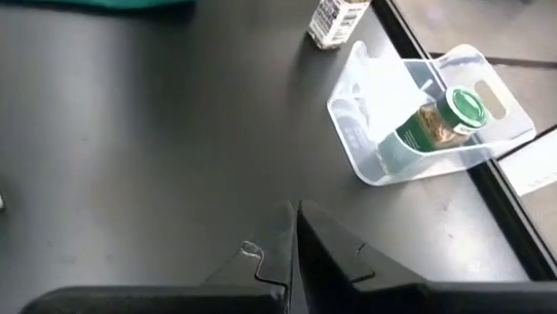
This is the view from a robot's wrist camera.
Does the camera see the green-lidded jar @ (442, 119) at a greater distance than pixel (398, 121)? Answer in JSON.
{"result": false}
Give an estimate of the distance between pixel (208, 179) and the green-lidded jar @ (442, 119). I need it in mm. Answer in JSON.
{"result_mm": 220}
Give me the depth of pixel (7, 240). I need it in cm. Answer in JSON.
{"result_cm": 23.2}
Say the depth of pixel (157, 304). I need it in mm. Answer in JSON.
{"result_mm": 34}
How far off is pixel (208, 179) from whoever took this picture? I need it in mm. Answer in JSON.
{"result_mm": 307}
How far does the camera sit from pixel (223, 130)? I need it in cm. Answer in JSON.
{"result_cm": 34.0}
